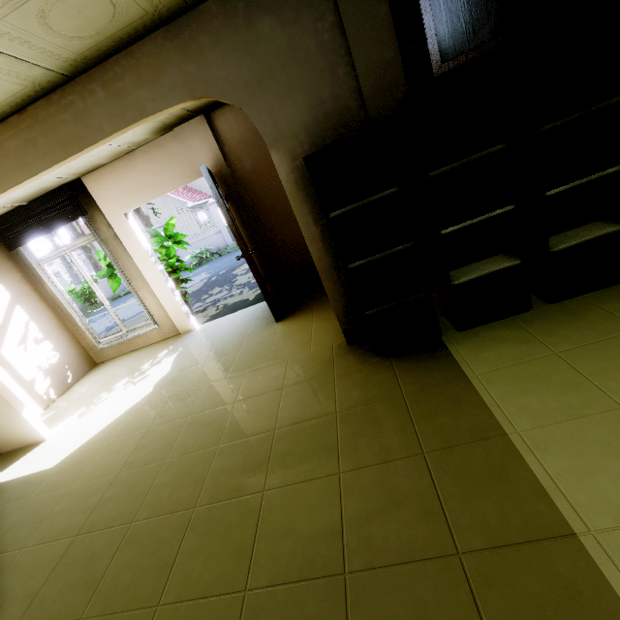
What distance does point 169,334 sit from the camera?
5559mm

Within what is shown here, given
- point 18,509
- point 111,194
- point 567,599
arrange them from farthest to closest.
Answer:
point 111,194, point 18,509, point 567,599

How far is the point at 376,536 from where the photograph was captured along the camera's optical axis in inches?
57.9

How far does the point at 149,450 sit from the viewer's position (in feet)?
9.12

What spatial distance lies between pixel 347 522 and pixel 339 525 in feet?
0.14

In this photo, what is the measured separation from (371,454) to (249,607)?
3.05 feet

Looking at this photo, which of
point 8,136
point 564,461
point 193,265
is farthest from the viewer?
point 193,265

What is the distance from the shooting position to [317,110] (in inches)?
89.1

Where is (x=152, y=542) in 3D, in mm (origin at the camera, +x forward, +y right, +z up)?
(1925, -977, -1441)

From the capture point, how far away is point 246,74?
2.19 meters

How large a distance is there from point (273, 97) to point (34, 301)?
5.41 m

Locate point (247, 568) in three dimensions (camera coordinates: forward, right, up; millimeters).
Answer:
(1570, -317, -1308)

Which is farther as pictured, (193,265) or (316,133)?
(193,265)

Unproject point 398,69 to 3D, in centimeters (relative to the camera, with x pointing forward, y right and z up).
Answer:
(213, 61, 165)

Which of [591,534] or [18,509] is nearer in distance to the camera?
[591,534]

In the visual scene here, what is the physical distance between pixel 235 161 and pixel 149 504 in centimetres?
407

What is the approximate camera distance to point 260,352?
367 centimetres

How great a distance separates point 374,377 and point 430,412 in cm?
58

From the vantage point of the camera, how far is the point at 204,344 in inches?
181

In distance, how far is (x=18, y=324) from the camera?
4.83 m

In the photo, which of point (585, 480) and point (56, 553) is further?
point (56, 553)

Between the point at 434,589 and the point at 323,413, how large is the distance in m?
1.23

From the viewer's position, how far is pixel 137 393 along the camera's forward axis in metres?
3.98
